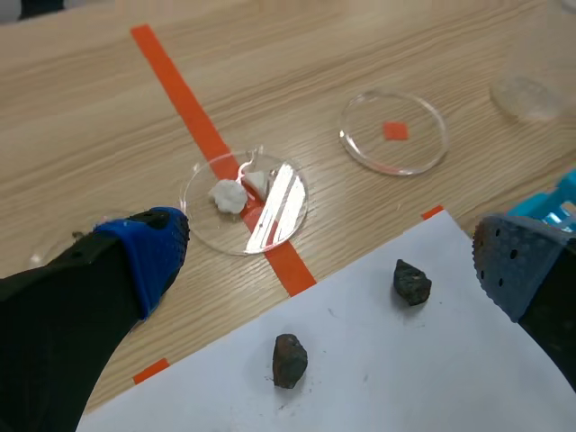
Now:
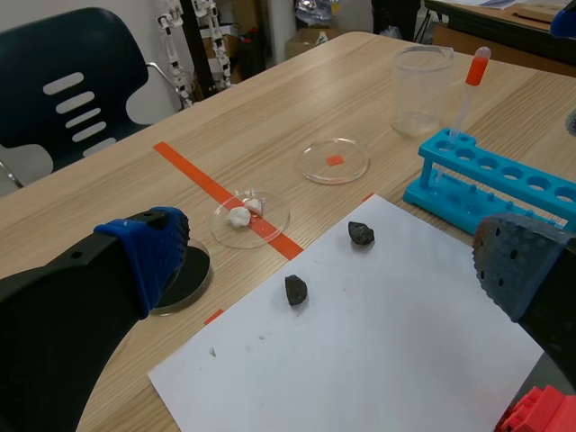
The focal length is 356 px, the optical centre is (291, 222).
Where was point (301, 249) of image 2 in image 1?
[313, 281]
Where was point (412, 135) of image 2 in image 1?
[518, 119]
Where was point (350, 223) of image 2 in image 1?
[400, 265]
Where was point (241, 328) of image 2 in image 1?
[190, 405]
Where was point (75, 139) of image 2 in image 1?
out of view
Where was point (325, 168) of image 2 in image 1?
[377, 141]
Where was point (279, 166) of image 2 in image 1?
[309, 118]
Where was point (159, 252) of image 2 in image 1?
on the gripper
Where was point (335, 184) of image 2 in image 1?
[387, 173]
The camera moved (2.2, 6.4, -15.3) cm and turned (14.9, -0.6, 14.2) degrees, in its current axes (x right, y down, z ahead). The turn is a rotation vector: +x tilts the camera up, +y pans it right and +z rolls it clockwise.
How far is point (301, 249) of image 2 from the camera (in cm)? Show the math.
Match in image 1: (313, 281)
Lens distortion: small
Corrected for the turn = (313, 281) rotated by (-14.9, 0.6, -14.2) degrees = (346, 373)
Parallax in y = 373 - 249 = 124 px
Pixels from centre = 373 - 222 = 151 px
Depth = (focal length × move down - pixels from centre × move ahead) / parallax = (356 × 6.4 - 151 × (-15.3)) / 124 = (2278.4 - (-2310.3)) / 124 = 4588.7 / 124 = 37.0 cm
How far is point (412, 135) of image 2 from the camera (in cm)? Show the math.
Match in image 1: (518, 119)
Lens distortion: small
Corrected for the turn = (518, 119) rotated by (-14.9, 0.6, -14.2) degrees = (490, 164)
Parallax in x = 490 - 412 = 78 px
Pixels from centre = 490 - 291 = 199 px
Depth = (focal length × move right - pixels from centre × move ahead) / parallax = (356 × 2.2 - 199 × (-15.3)) / 78 = (783.2 - (-3044.7)) / 78 = 3827.9 / 78 = 49.1 cm
